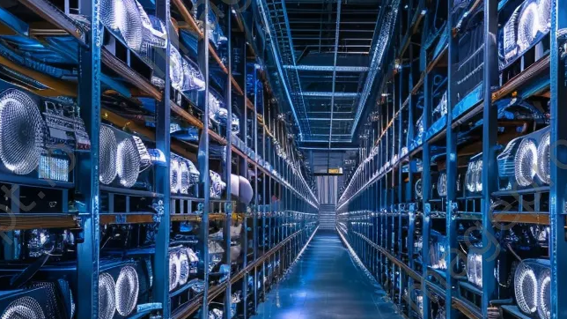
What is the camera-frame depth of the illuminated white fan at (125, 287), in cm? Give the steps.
Edge pixels: (127, 264), (127, 316)
True span across the line of sight ≈ 35.8 cm
Span in the image = 316 - 264 = 52 px
Focal length ≈ 520 px
Depth = focal length · true span / span in the image = 520 · 35.8 / 52 = 358.0 cm
